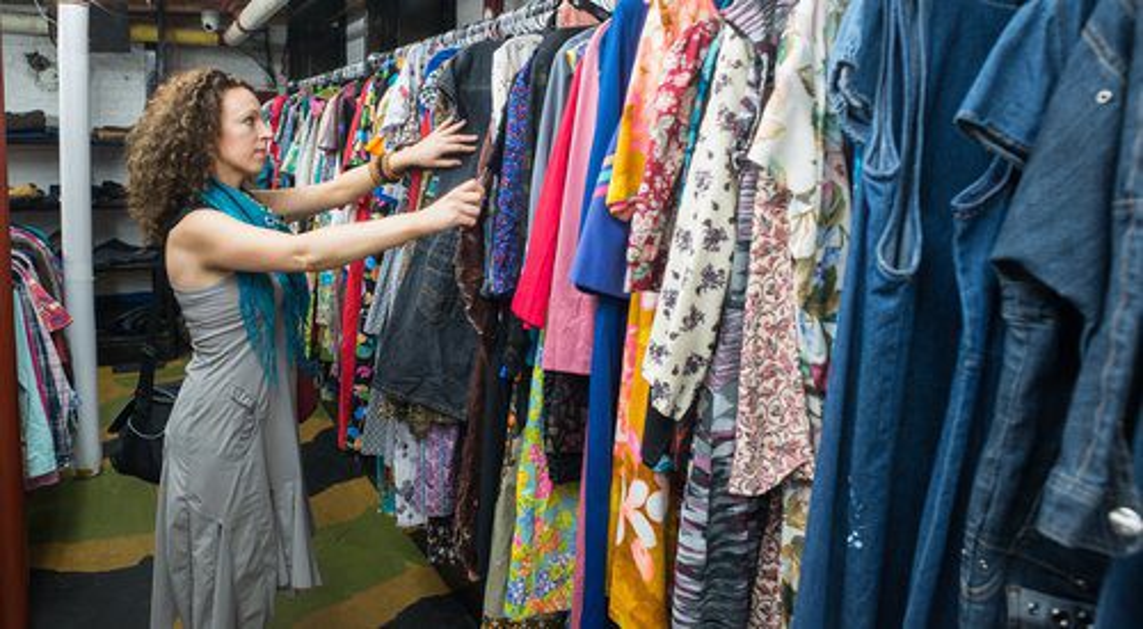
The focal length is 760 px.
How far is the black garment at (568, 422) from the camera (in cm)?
144.5
